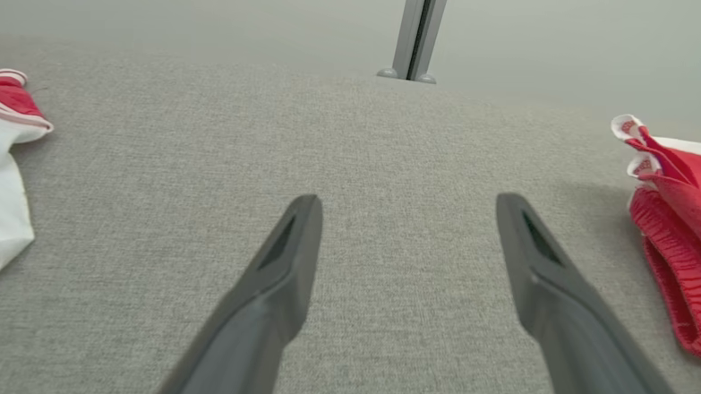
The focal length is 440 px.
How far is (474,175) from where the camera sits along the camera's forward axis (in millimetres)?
299

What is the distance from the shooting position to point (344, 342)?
0.632ft

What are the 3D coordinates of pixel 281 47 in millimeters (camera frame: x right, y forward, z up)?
(-113, 752, 251)

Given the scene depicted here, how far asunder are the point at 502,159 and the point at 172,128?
22.9 cm

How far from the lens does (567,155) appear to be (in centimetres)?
34.5

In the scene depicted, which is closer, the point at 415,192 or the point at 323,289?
the point at 323,289

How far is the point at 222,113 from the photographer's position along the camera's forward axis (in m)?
0.322

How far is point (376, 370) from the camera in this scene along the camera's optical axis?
0.186 meters

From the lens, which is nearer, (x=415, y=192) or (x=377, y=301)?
(x=377, y=301)

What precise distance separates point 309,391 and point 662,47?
91.9cm

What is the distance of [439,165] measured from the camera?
30.4 centimetres

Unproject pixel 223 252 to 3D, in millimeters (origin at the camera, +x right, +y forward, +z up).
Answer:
(-59, 222, -26)

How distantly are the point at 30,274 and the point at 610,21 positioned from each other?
869 millimetres

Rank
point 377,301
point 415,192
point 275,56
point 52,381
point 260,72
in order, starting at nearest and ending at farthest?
point 52,381
point 377,301
point 415,192
point 260,72
point 275,56

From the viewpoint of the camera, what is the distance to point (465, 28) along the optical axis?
0.732 m

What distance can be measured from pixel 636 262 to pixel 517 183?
0.092m

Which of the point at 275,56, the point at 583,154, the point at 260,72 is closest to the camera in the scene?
the point at 583,154

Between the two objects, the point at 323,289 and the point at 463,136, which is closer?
the point at 323,289

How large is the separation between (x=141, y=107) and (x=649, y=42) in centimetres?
86.0

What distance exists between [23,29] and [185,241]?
0.707 m

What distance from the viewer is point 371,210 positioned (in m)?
0.256

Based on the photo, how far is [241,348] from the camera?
0.230ft

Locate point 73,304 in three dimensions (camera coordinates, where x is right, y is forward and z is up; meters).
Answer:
(-0.110, 0.195, -0.043)
